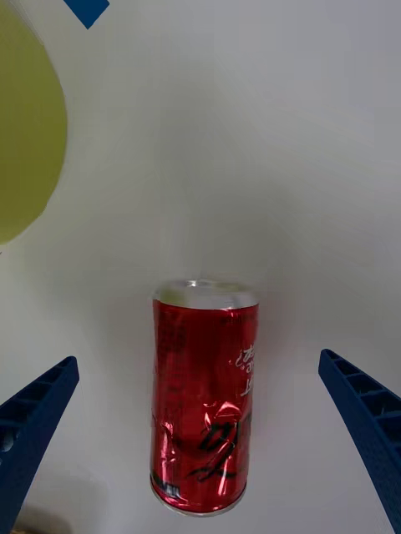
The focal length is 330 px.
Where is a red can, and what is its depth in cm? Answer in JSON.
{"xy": [203, 404], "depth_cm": 14.6}
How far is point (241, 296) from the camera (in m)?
0.18
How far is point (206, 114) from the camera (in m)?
0.18
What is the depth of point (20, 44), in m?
0.18
